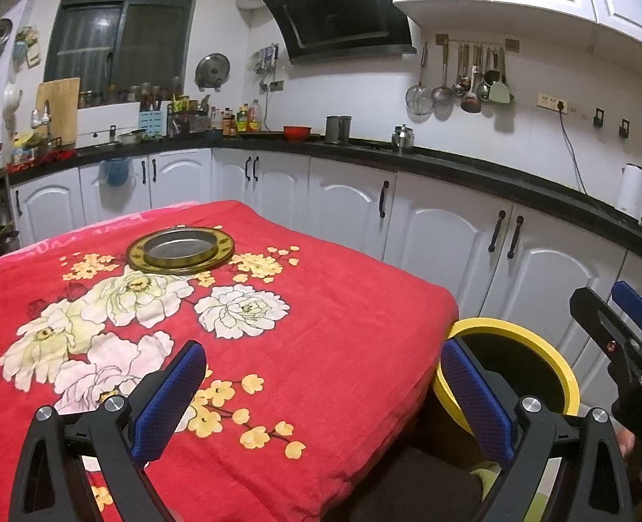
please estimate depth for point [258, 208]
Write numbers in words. One hundred forty-three centimetres.
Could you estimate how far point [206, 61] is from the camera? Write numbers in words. One hundred seventy-two centimetres.
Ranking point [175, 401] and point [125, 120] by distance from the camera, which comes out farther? Point [125, 120].
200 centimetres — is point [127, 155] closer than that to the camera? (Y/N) Y.
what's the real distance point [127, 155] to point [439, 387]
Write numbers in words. One hundred sixty-five centimetres.
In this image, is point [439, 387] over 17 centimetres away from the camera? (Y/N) Y.
